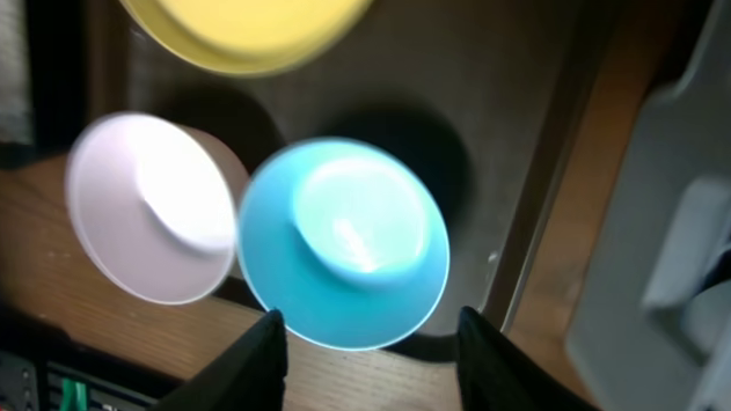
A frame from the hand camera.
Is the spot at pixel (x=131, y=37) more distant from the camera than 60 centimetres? Nope.
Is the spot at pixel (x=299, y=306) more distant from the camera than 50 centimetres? Nope.
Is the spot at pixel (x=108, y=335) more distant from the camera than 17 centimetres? Yep.
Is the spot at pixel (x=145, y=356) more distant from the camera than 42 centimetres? Nope.
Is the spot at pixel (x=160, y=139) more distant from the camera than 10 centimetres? Yep.
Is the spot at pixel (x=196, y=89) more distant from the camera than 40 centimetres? Nope.
